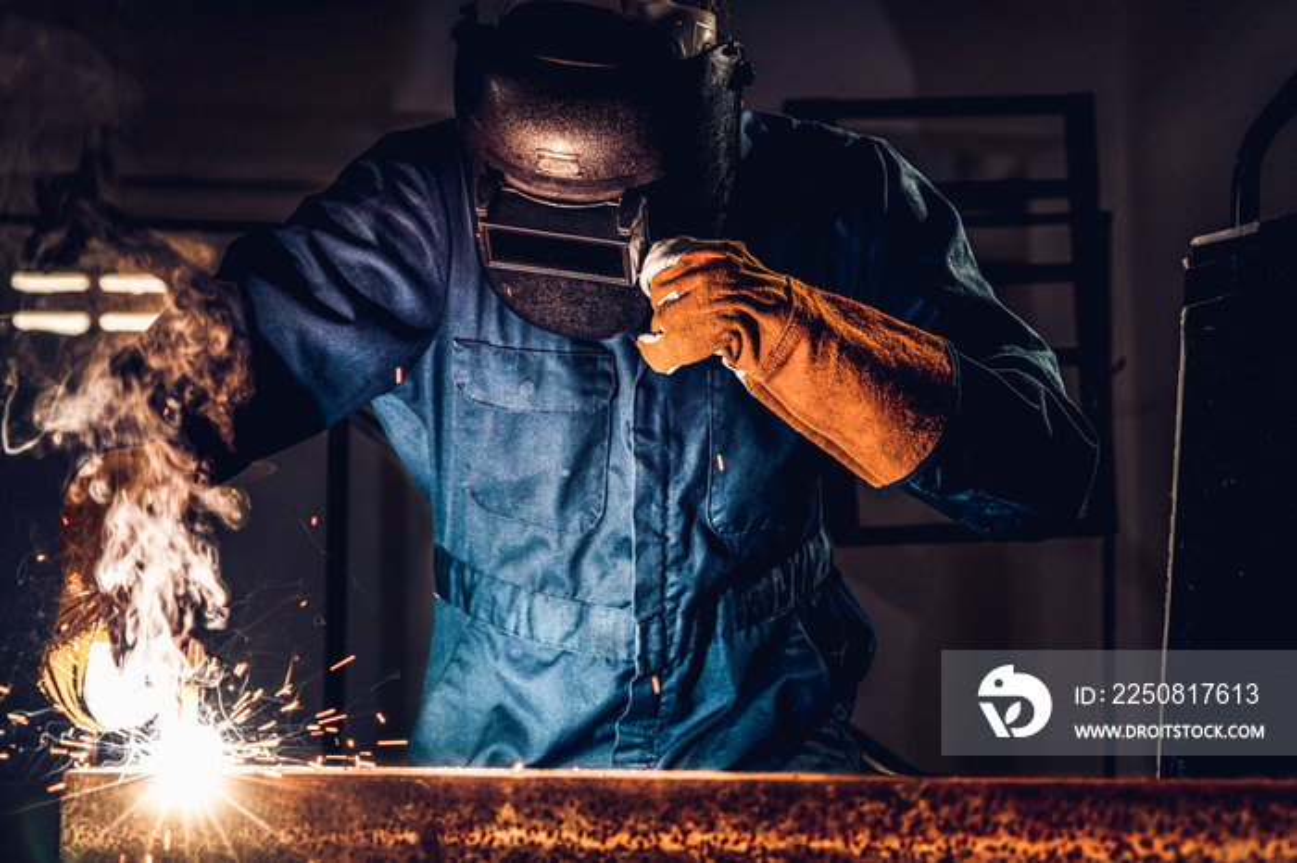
Kindly provide the distance between the blue coverall at <629, 462> and the blue jacket sleeve at <927, 289>. In cm, please. Digits only. 27.4
What's the straight distance from the leather welding glove at <801, 356> over to the chest pocket at <534, 432>? In cm, please. Digits only. 24.5
Taking depth into account, what's the distance between the spot at pixel <519, 100> and the spot at pixel <801, 317>? In cm, please. Digits only. 24.6
From where this photo was taken, how far away is the blue jacket sleeve at <927, 289>? In cm, please. Digits only. 101.5
Work out how far the chest pocket at <534, 432> is from the camera's viewpoint. In cm, please. Digits only. 100.4
Please report the distance between the lens and the blue coverall. In cm, please. Digits only. 99.3
What distance separates the leather welding glove at <801, 356> from the camera? In cm, please. Digits only. 86.1
Camera distance of the spot at pixel <519, 100>? In cm, please. Digits only. 88.3
